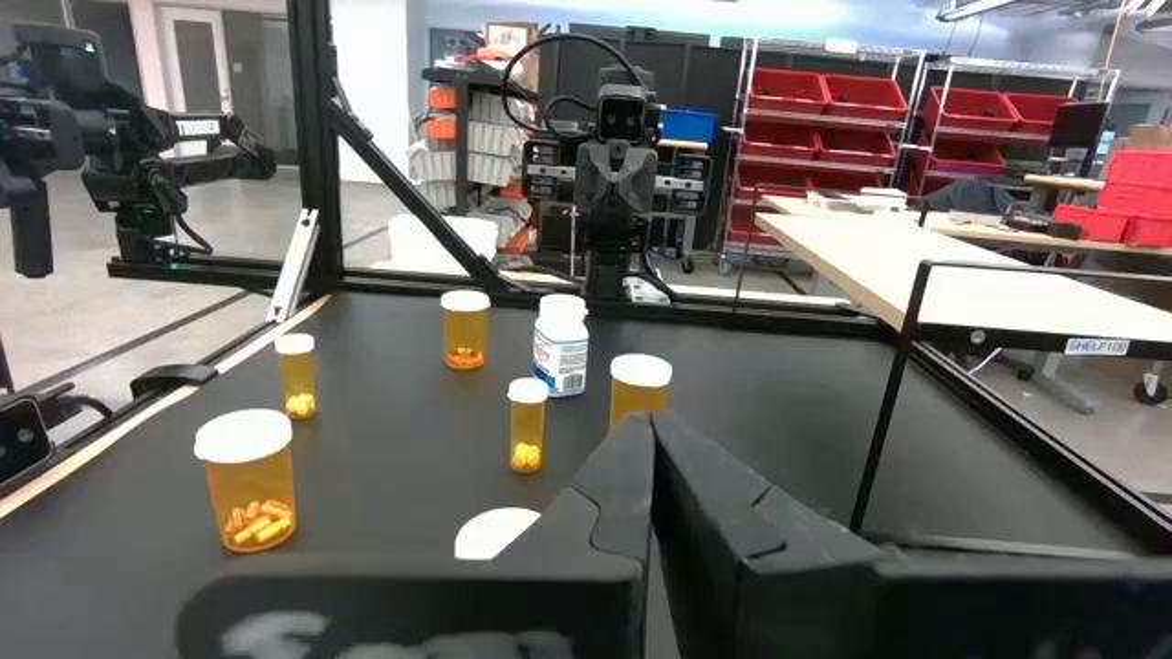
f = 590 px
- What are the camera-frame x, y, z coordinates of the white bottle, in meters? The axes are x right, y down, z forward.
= (-0.025, -0.001, 0.512)
